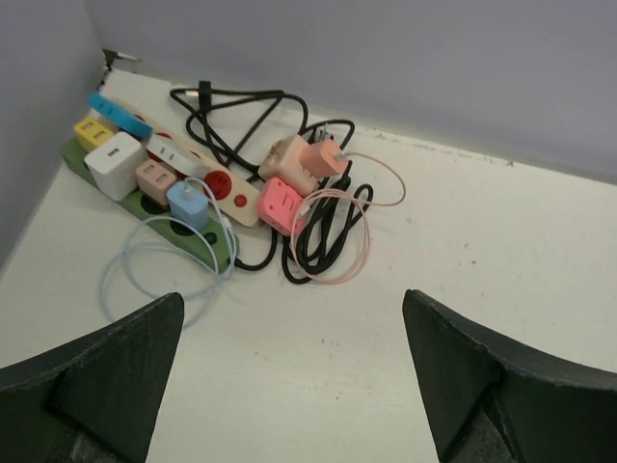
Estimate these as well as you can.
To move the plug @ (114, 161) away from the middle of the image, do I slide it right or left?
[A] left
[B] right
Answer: [A] left
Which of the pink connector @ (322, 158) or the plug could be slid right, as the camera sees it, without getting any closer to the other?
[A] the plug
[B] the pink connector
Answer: [B] the pink connector
